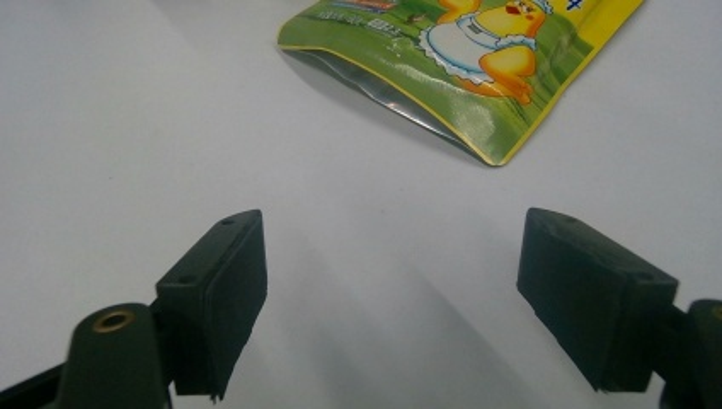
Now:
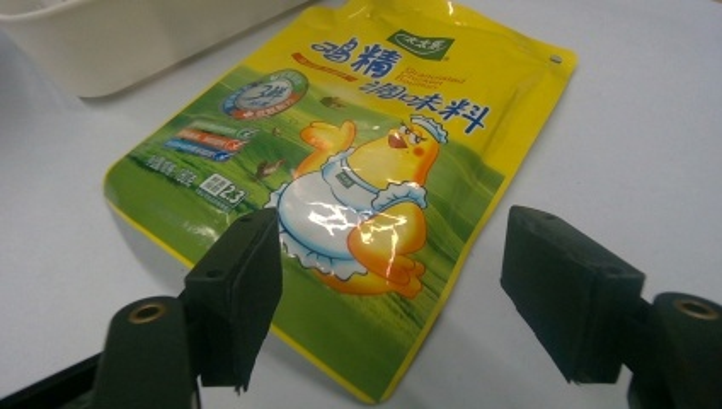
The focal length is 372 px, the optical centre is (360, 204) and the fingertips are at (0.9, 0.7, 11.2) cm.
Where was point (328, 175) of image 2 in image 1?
[461, 25]
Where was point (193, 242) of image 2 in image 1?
[366, 56]
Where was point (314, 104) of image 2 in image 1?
out of view
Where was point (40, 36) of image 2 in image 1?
out of view
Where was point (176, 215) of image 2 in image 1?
[350, 42]
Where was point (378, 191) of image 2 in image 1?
[500, 37]
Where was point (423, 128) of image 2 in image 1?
[533, 3]
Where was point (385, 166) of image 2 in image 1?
[504, 23]
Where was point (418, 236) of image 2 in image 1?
[529, 66]
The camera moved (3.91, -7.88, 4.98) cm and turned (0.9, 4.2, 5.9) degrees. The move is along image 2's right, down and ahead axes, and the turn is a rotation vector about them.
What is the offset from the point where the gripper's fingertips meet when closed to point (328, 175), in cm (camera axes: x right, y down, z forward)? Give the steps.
In image 1: (461, 25)
Lens distortion: small
With the camera's turn undone = (461, 25) rotated by (-0.9, -4.2, -5.9) degrees = (414, 27)
Parallax in y = 27 − 175 = -148 px
Pixels from centre = 27 − 204 = -177 px
Depth = (focal length × move down − pixels from centre × move ahead) ÷ parallax = (372 × (-7.88) − (-177) × 4.98) ÷ (-148) = (-2931.36 − (-881.46)) ÷ (-148) = -2049.9 ÷ (-148) = 13.9 cm
Right of the camera = (x − centre x) × depth ÷ focal length = (328 − 360) × 13.9 ÷ 372 = -1.2 cm
Down from the camera = (y − centre y) × depth ÷ focal length = (175 − 204) × 13.9 ÷ 372 = -1.1 cm
From the fingertips = (right, down, depth) − fingertips = (-1.2, -1.1, 13.9) − (0.9, 0.7, 11.2) = (-2.1, -1.8, 2.7) cm
Would the fingertips close on that exact spot? no
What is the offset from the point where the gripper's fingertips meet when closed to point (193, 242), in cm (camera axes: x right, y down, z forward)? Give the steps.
In image 1: (366, 56)
Lens distortion: small
With the camera's turn undone = (366, 56) rotated by (-0.9, -4.2, -5.9) degrees = (324, 64)
Parallax in y = 64 − 242 = -178 px
Pixels from centre = 64 − 204 = -140 px
Depth = (focal length × move down − pixels from centre × move ahead) ÷ parallax = (372 × (-7.88) − (-140) × 4.98) ÷ (-178) = (-2931.36 − (-697.2)) ÷ (-178) = -2234.16 ÷ (-178) = 12.6 cm
Right of the camera = (x − centre x) × depth ÷ focal length = (193 − 360) × 12.6 ÷ 372 = -5.7 cm
Down from the camera = (y − centre y) × depth ÷ focal length = (242 − 204) × 12.6 ÷ 372 = 1.3 cm
From the fingertips = (right, down, depth) − fingertips = (-5.7, 1.3, 12.6) − (0.9, 0.7, 11.2) = (-6.6, 0.6, 1.4) cm
Would the fingertips close on that exact spot? no
